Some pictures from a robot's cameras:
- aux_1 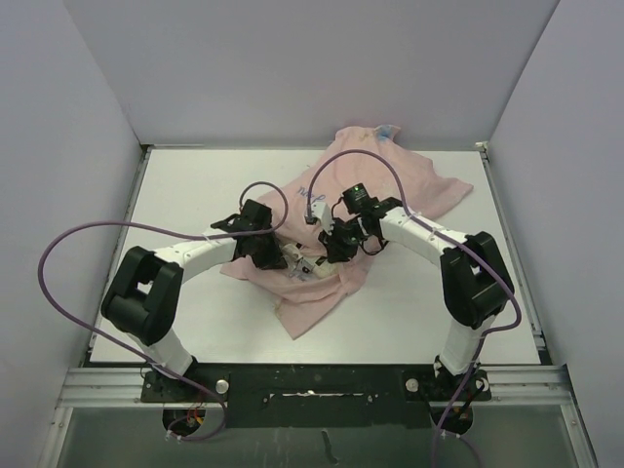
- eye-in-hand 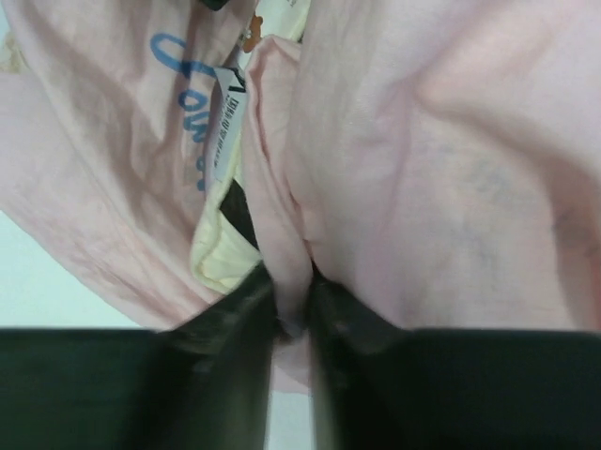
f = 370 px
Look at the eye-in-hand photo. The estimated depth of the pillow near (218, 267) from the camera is 15 cm.
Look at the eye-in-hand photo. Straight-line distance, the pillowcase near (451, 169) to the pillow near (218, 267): 10 cm.
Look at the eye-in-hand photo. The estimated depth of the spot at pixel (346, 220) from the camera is 11 cm.
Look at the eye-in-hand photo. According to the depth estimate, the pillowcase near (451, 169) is 13 cm from the camera.
